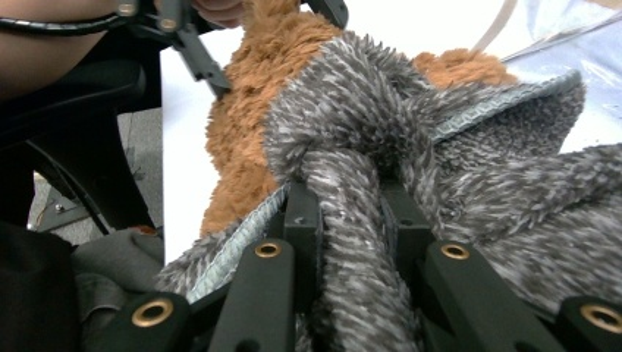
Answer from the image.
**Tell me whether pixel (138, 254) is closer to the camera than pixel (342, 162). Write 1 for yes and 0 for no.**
0

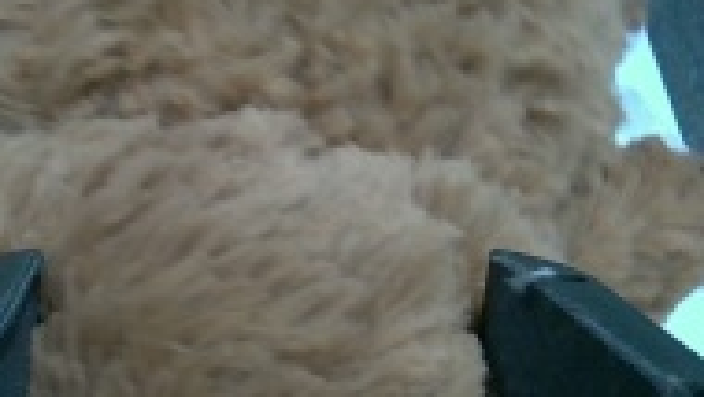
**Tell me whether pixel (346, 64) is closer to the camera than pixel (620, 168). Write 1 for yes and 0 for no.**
1

